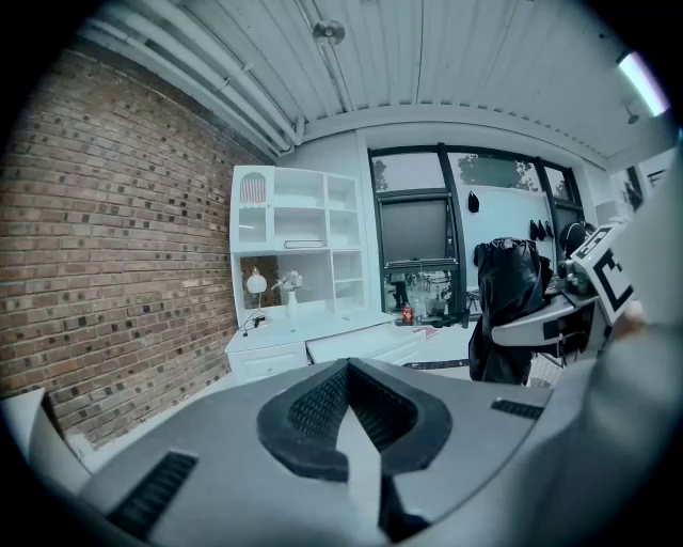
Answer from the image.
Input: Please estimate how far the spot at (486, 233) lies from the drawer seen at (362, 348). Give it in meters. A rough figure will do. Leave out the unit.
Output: 1.93
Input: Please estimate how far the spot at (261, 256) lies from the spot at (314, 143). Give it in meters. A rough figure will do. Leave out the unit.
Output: 1.46
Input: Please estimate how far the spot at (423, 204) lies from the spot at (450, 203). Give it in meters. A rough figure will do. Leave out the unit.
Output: 0.32
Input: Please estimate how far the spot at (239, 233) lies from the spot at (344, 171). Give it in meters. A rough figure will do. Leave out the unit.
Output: 1.21
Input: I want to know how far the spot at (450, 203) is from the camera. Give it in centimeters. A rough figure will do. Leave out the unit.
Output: 155
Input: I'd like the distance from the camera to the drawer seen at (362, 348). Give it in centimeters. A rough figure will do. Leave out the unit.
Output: 76
